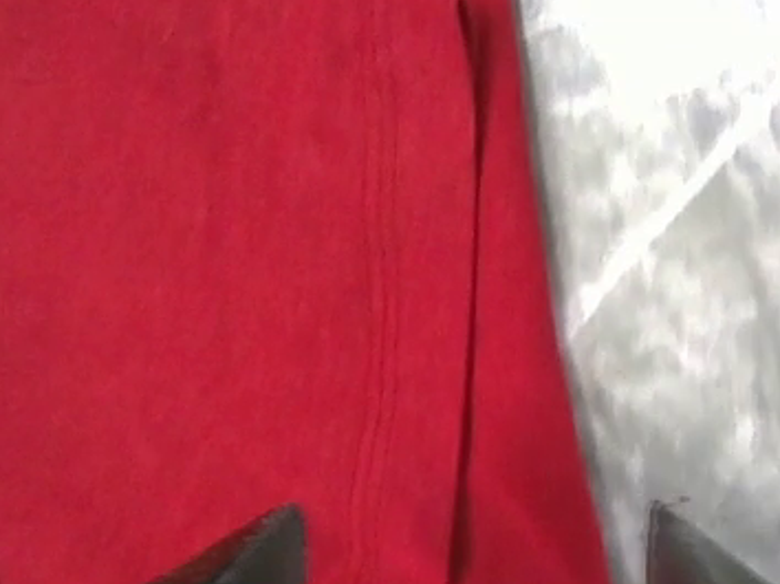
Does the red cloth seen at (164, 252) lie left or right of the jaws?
left
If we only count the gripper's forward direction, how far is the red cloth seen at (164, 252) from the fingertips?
0.079 meters
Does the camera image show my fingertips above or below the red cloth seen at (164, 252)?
below
